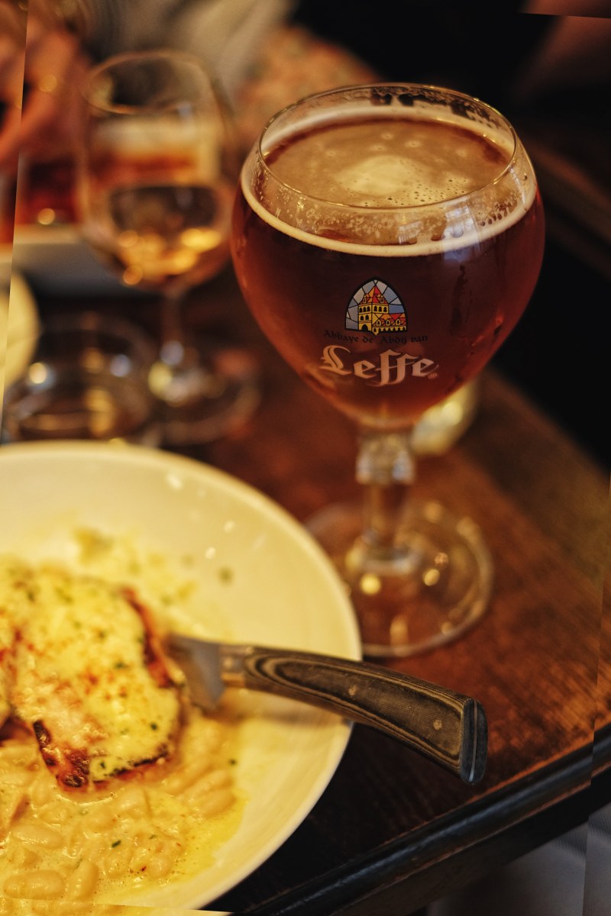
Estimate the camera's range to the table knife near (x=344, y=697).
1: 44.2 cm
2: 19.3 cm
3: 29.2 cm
1
